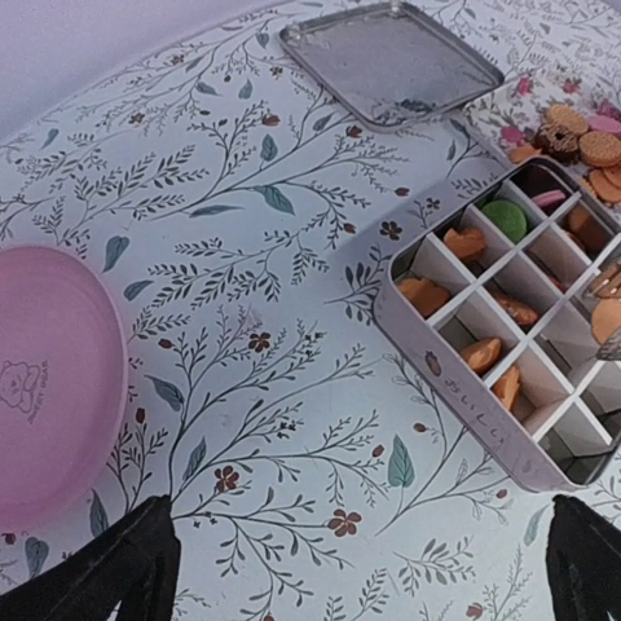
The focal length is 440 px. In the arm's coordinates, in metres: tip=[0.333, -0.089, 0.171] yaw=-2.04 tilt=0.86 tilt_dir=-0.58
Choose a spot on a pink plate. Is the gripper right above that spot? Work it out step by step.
Pink plate: pixel (38, 343)
Going straight down, the gripper lands at: (326, 501)
Offset right in the image: about -0.208 m
Offset up in the image: about 0.085 m
Image right, in the arm's axes = (cos(yaw), sin(yaw)) = (cos(-2.04), sin(-2.04)) = (-0.452, -0.892)
Image up, in the arm's axes = (-sin(yaw), cos(yaw)) = (0.892, -0.452)
Move = offset right * image right + offset up * image up = -0.208 * (-0.452, -0.892) + 0.085 * (0.892, -0.452) = (0.170, 0.147) m
Goal = tip + move = (0.333, -0.089) + (0.170, 0.147) = (0.503, 0.058) m
Distance to move = sqrt(0.170^2 + 0.147^2) = 0.225 m
Lined up (within 0.02 m)? 0.225 >= 0.02, so no
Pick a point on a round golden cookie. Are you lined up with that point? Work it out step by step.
Round golden cookie: pixel (602, 152)
Going straight down, the gripper lands at: (326, 501)
Offset right in the image: about 0.256 m
Offset up in the image: about 0.294 m
Image right, in the arm's axes = (cos(yaw), sin(yaw)) = (cos(-2.04), sin(-2.04)) = (-0.452, -0.892)
Image up, in the arm's axes = (-sin(yaw), cos(yaw)) = (0.892, -0.452)
Move = offset right * image right + offset up * image up = 0.256 * (-0.452, -0.892) + 0.294 * (0.892, -0.452) = (0.147, -0.361) m
Goal = tip + move = (0.333, -0.089) + (0.147, -0.361) = (0.480, -0.450) m
Distance to move = sqrt(0.147^2 + (-0.361)^2) = 0.390 m
Lined up (within 0.02 m)? 0.390 >= 0.02, so no
